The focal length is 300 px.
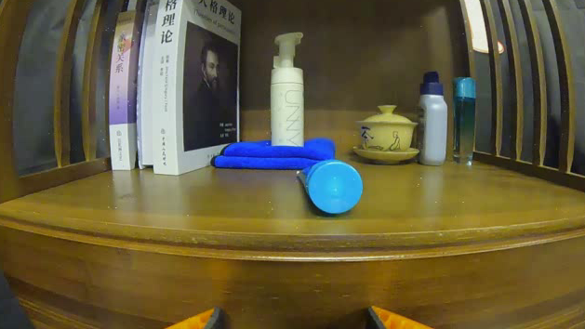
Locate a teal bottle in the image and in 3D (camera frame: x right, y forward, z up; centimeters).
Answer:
[464, 112], at (24.9, 38.8, 9.0)

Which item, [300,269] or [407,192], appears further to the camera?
[407,192]

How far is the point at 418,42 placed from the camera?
1.513 feet

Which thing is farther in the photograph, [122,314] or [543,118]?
[543,118]

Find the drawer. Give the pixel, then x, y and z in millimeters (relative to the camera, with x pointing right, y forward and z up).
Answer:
(248, 303), at (-22, 135, -78)

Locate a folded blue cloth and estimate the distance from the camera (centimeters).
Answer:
[273,154], 34.3 centimeters

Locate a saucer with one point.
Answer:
(386, 157)

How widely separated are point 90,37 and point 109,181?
0.205m

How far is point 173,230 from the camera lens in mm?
145

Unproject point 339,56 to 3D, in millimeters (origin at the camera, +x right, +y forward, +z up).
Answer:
(78, 472, 207)

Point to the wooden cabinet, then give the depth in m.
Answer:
[110,284], 0.138 m

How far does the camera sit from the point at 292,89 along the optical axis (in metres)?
0.380

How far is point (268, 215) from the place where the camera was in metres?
0.174

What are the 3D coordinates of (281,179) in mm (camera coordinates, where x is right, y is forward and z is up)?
(-10, 279, -16)

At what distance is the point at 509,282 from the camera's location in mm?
130

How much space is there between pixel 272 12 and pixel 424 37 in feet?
0.879

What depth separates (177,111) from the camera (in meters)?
0.299

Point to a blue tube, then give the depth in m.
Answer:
(332,185), 0.165 m

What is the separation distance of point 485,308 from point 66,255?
25.4 cm

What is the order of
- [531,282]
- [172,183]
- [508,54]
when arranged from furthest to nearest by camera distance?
1. [508,54]
2. [172,183]
3. [531,282]

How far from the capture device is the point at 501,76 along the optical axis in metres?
0.352

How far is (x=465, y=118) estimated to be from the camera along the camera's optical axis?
0.390m

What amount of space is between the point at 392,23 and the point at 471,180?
0.353 metres
